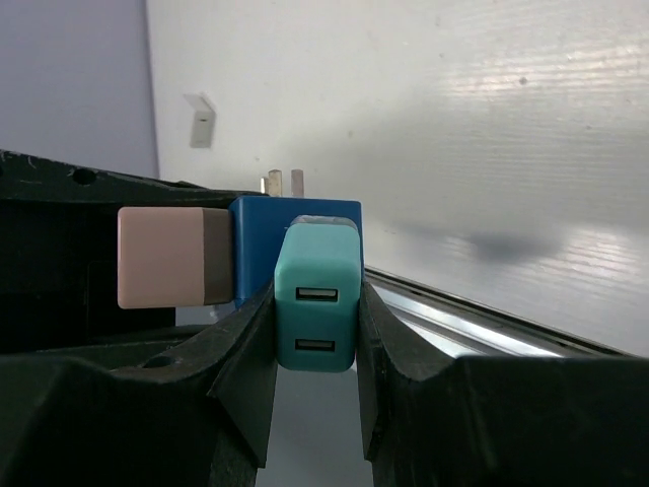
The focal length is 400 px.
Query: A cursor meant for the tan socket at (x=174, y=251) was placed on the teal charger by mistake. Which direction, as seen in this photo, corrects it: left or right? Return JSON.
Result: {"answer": "left"}
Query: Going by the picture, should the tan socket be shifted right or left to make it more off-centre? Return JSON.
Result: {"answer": "left"}
